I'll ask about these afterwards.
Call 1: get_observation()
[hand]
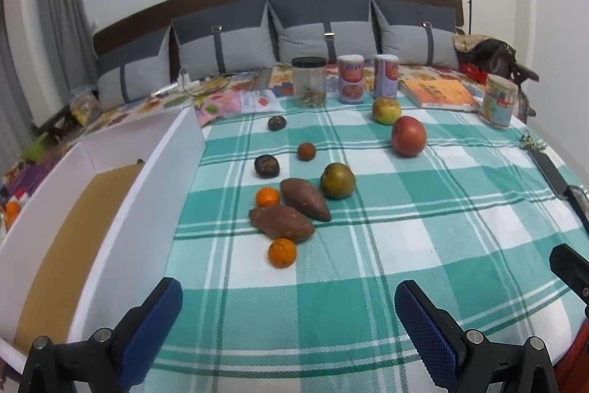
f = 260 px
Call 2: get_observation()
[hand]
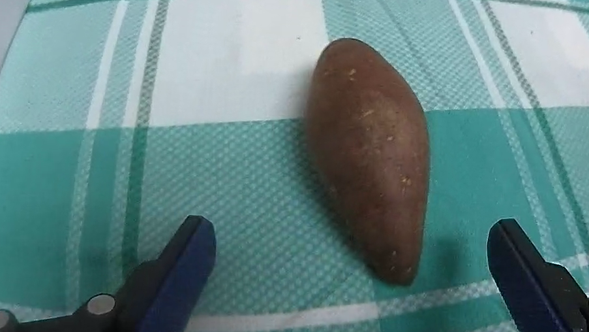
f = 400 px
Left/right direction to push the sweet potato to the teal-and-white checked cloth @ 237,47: left.
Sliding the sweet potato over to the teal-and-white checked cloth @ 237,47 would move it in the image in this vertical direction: up.
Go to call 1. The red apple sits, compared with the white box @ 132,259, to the right in the photo.
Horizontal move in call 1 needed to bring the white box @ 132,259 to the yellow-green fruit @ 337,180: right.
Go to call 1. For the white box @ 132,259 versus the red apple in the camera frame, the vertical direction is down.
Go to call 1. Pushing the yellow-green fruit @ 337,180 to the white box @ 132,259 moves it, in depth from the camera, closer
